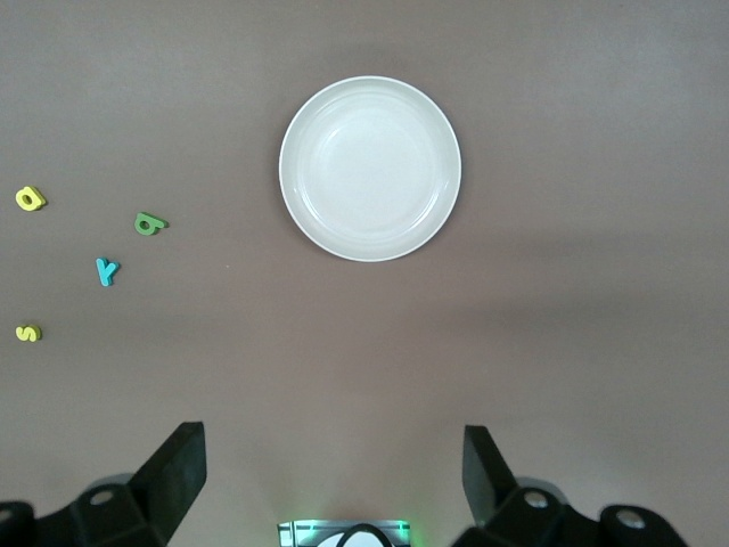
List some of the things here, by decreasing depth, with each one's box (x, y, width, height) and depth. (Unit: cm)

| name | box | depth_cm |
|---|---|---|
| yellow letter | [16, 325, 26, 17] | 55.4 |
| yellow letter | [16, 186, 31, 26] | 51.1 |
| white plate | [279, 76, 182, 186] | 49.7 |

